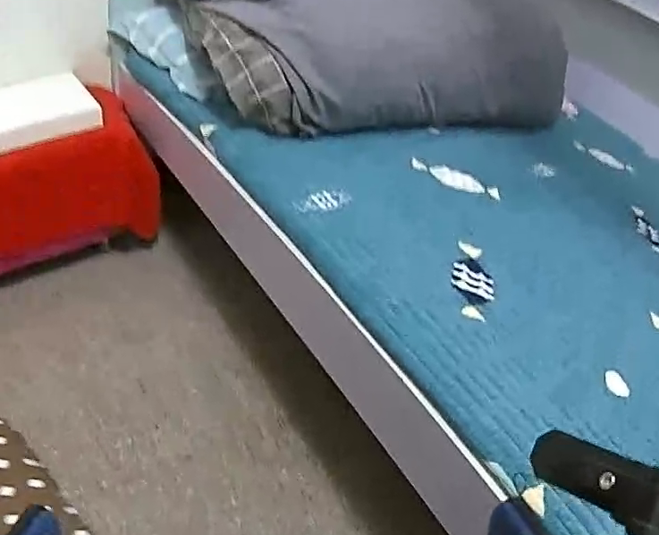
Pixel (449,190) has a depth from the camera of 96 cm.
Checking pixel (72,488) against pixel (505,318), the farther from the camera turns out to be pixel (72,488).
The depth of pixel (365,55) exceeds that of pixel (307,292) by 18 cm.
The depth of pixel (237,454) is 96 cm.
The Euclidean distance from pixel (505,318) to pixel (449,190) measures 32 cm.
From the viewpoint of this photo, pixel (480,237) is 86 cm away.
